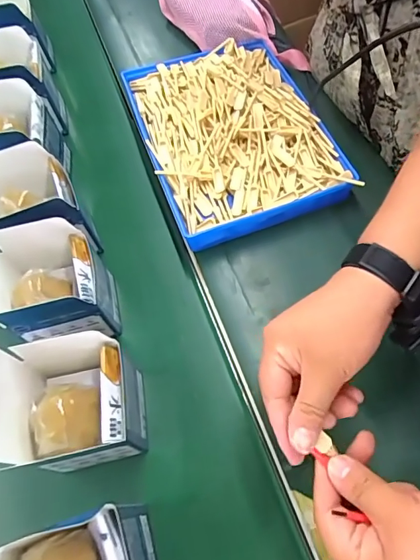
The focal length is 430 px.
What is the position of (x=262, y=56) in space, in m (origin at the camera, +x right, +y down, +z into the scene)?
(0.082, -0.349, 0.625)

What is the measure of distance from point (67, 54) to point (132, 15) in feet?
0.462

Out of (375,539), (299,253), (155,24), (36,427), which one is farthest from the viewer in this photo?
(155,24)

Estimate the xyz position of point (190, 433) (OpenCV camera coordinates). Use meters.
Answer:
(-0.015, 0.149, 0.455)

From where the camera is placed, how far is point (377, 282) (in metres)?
0.306

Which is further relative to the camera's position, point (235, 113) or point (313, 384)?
point (235, 113)

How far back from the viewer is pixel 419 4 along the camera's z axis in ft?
1.334

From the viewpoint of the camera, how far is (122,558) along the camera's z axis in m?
0.331

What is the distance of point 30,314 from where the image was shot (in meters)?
0.399

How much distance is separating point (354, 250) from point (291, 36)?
908 millimetres

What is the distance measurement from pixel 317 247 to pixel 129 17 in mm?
571

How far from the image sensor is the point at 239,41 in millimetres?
643

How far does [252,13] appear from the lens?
0.639 meters

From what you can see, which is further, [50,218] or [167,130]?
[167,130]

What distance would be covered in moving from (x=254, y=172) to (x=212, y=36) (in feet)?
0.923

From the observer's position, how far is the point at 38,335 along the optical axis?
0.448 m

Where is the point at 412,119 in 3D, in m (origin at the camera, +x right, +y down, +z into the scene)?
(0.255, -0.203, 0.492)

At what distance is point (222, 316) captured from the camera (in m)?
0.489

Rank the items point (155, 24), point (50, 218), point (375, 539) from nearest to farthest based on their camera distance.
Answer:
point (375, 539), point (50, 218), point (155, 24)

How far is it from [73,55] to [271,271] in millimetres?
596

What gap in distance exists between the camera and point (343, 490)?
0.301 meters

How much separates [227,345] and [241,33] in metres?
0.484

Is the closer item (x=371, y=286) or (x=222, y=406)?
(x=371, y=286)
